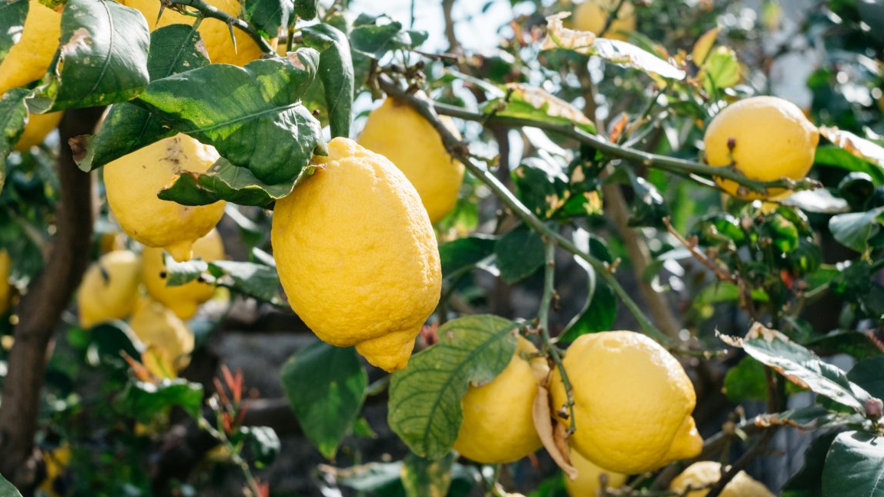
In this picture, how far from the camera is the ripe lemon located at <358, 254>? Answer in millimetres. Just the number.
=> 576
Is it the case that the point at <462, 434> lies farther from the camera than the point at <191, 51>?
=> yes
Give me the range from the camera to the point at <633, 364>. Answer in millimetres. Just the number.
=> 699
Range to the point at <766, 347>? Answer in millimetres. Just the number.
=> 723
